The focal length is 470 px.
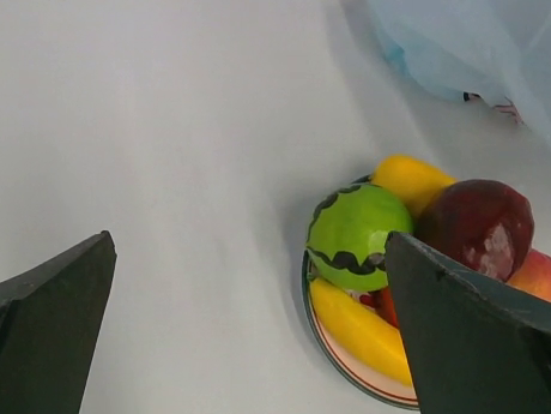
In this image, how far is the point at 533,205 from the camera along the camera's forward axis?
0.46 meters

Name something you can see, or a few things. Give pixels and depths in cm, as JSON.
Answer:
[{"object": "small plate", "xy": [363, 375], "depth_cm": 37.0}]

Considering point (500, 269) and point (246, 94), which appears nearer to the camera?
point (500, 269)

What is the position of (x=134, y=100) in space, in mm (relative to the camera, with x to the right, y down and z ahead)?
(-125, -94, 403)

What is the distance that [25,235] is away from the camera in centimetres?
35.8

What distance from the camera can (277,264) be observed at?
392mm

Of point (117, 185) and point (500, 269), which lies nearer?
point (500, 269)

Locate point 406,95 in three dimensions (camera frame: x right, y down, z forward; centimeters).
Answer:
(12.7, -11.0, 46.0)

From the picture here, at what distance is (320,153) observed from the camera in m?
0.43

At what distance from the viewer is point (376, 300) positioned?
0.37 metres

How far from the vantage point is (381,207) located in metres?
0.33

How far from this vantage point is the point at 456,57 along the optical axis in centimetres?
42.5

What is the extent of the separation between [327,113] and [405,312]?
1.063ft

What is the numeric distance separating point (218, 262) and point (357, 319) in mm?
117

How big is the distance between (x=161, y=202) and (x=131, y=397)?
0.15 m

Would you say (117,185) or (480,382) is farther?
(117,185)

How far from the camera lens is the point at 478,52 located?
1.325 ft

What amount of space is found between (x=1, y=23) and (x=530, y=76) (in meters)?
0.45
